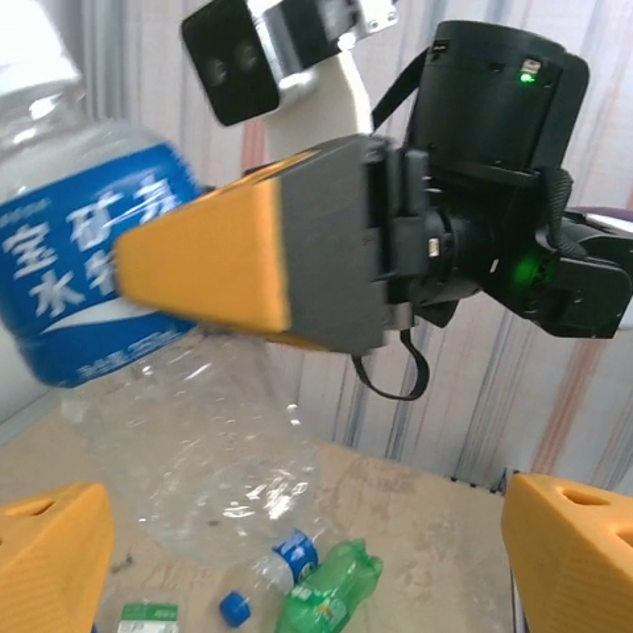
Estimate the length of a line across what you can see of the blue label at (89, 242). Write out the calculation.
Real span ≈ 4.6 cm
Edges: (61, 180), (141, 357)
Span in the image = sqrt((141 - 61)^2 + (357 - 180)^2) = 194 px
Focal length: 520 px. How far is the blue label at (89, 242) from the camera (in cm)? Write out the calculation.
Depth = focal length * real span / span in the image = 520 * 4.6 / 194 = 12.3 cm
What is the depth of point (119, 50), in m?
0.767
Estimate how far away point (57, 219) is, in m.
0.117
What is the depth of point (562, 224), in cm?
25.5
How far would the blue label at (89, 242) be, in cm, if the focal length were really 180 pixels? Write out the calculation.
Depth = focal length * real span / span in the image = 180 * 4.6 / 194 = 4.3 cm
